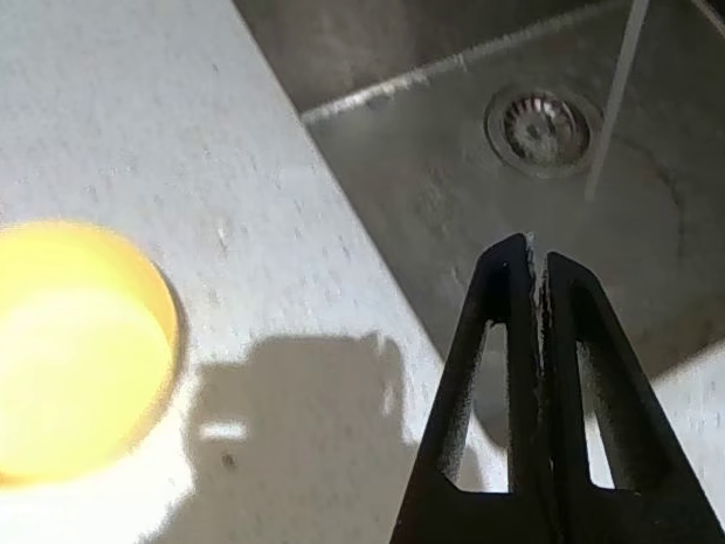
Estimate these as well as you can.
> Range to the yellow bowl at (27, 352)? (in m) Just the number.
0.39
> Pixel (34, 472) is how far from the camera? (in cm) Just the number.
37
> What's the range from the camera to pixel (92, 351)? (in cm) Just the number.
39
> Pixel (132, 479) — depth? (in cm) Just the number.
37
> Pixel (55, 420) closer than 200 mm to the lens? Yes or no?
no
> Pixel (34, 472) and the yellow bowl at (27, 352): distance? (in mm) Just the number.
59
